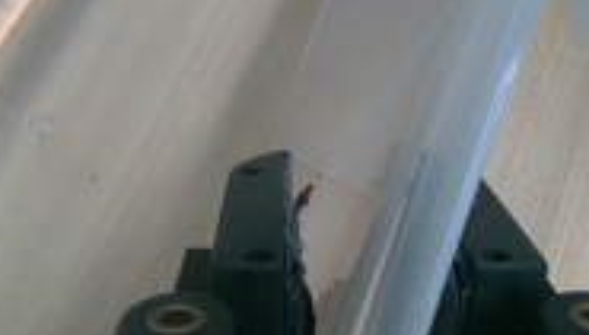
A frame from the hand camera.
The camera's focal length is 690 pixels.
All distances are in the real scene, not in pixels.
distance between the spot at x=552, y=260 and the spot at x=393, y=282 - 0.12 metres.
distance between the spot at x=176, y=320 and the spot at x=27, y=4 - 0.13 metres.
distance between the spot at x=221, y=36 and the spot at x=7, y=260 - 0.08 metres.
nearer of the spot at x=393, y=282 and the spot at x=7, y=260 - The spot at x=393, y=282.
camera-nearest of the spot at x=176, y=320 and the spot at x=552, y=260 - The spot at x=176, y=320.
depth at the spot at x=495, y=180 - 0.19 metres.
